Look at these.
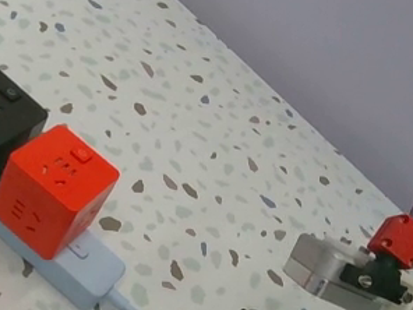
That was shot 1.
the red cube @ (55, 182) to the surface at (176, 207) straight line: 7.7 inches
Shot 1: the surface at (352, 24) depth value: 30.1 inches
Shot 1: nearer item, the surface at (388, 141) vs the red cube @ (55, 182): The red cube @ (55, 182)
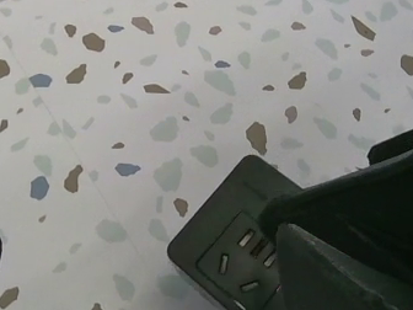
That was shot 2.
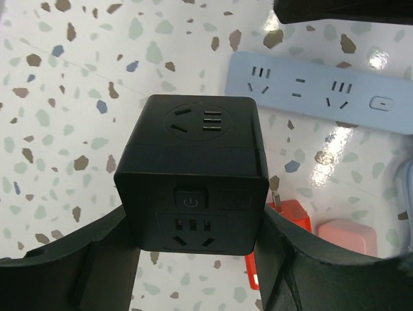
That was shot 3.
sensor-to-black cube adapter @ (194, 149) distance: 3.9 inches
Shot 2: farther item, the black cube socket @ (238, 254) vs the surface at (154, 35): The surface at (154, 35)
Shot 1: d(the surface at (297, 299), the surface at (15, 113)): 12.7 inches
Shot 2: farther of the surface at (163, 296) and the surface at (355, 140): The surface at (355, 140)
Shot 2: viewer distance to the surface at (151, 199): 11.9 inches
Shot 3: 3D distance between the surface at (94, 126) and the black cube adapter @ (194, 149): 9.0 inches
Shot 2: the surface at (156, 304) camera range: 10.8 inches
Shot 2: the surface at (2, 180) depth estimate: 11.6 inches
